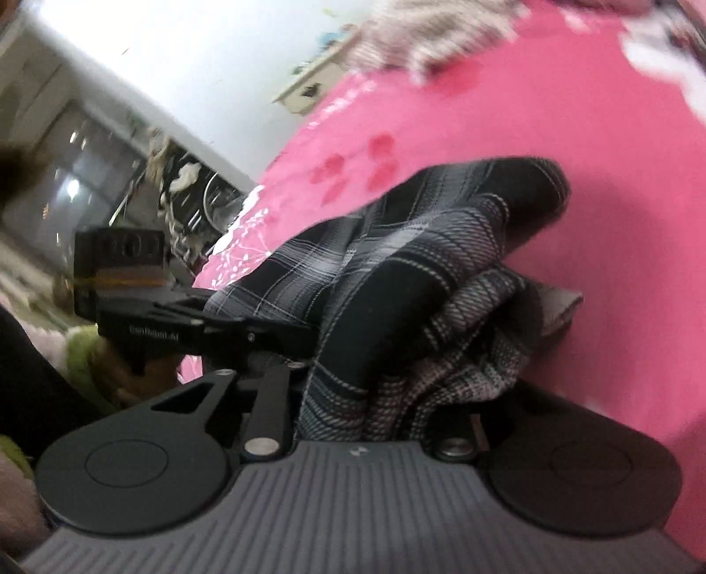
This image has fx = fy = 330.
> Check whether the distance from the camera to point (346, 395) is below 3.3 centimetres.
No.
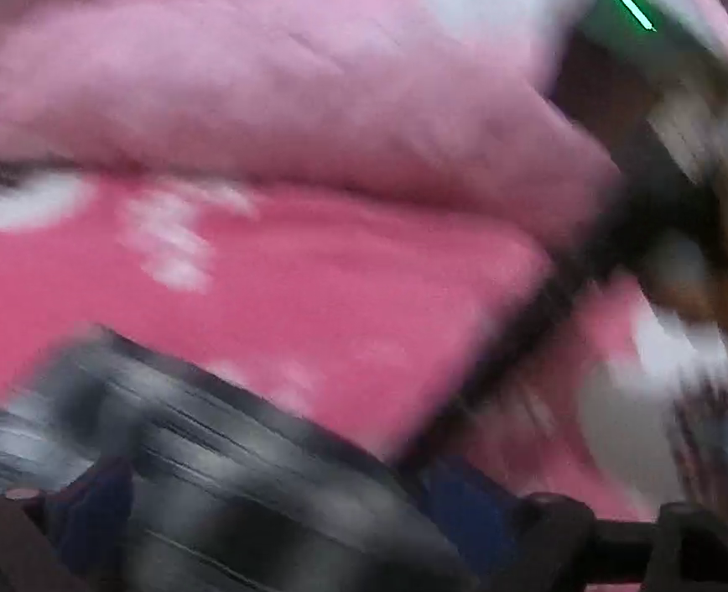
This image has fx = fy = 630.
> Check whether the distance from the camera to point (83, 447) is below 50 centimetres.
Yes.
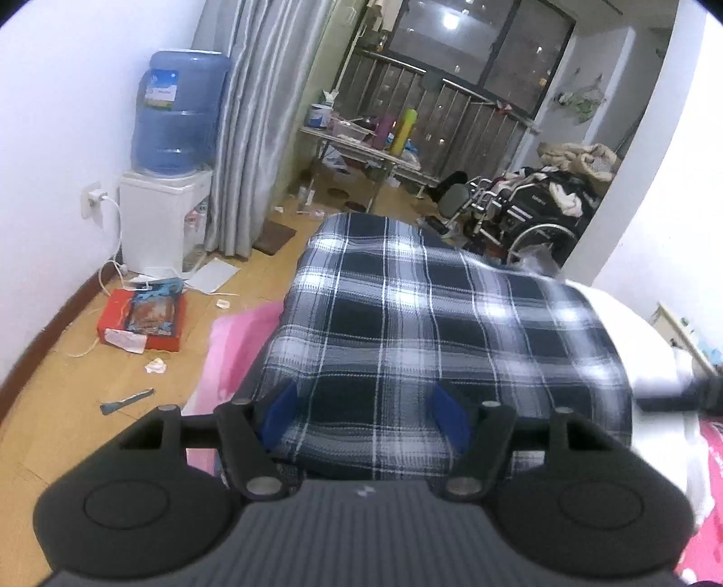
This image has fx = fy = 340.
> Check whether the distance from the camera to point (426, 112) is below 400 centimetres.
Yes.
